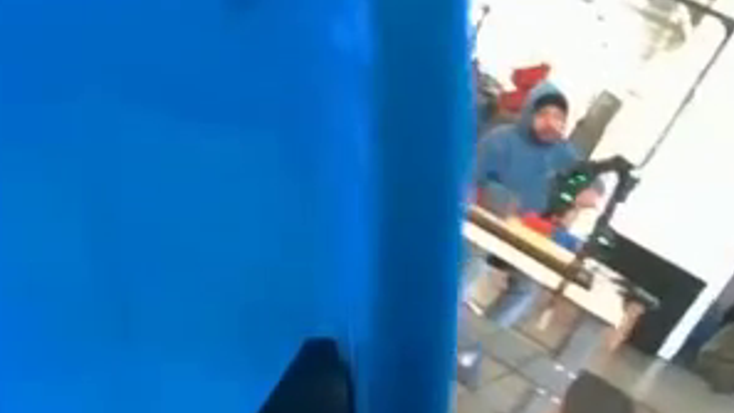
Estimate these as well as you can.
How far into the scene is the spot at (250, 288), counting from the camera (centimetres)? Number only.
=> 18.6
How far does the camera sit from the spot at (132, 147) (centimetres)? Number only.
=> 17.6
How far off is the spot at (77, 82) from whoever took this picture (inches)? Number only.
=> 6.7
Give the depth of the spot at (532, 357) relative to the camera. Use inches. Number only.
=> 115.8
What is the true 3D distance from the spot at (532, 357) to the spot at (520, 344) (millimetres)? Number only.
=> 60
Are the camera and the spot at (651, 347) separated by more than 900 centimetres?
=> no
